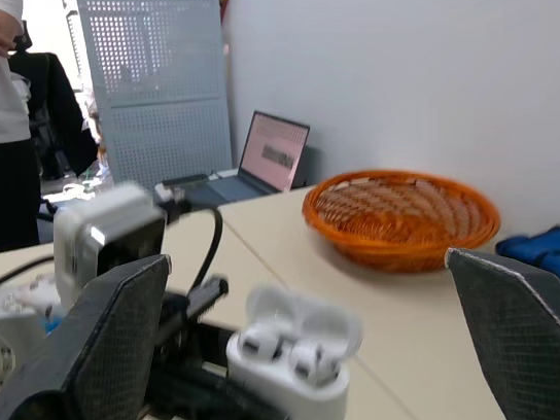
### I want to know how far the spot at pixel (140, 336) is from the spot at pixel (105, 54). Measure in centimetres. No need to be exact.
153 cm

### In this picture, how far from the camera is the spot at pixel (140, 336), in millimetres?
82 mm

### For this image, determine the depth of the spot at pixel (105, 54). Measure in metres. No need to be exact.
1.38 m

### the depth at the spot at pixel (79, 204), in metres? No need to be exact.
0.19 m

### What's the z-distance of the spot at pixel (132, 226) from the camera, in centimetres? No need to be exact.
19 cm

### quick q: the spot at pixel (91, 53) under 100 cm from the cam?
no

